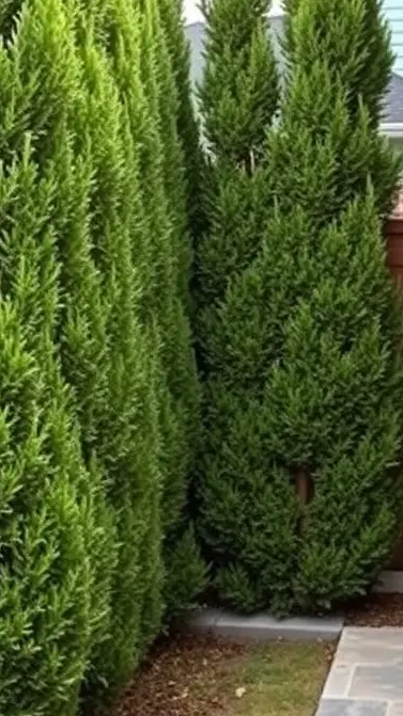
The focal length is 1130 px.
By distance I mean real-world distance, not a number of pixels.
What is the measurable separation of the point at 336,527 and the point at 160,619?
934 mm

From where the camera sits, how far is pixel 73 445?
293 centimetres

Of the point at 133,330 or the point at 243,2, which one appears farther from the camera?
the point at 243,2

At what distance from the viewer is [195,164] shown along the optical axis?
4751mm

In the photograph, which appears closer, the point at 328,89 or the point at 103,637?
the point at 103,637

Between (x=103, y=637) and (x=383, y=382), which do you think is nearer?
(x=103, y=637)

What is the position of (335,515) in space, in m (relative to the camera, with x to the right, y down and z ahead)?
(0.55, 0.65, 4.64)

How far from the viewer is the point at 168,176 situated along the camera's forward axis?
436 centimetres

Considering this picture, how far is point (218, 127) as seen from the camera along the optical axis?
468 cm

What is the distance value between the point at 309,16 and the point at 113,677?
267 centimetres

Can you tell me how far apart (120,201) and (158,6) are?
50.1 inches

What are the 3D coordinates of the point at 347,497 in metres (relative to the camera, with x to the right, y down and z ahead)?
(0.60, 0.57, 4.63)

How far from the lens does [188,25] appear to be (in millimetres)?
4781

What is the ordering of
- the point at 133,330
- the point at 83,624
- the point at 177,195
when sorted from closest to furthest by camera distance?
the point at 83,624
the point at 133,330
the point at 177,195

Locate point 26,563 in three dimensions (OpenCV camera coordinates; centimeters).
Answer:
(-41, 49, 267)

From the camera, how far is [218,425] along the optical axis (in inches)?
185

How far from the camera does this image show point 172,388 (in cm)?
438

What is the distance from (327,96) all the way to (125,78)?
111 cm

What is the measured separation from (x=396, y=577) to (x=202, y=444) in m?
1.16

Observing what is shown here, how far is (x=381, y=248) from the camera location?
460 centimetres

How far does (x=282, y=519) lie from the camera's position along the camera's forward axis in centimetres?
465

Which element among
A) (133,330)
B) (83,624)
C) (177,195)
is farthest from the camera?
(177,195)

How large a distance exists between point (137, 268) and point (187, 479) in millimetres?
1156
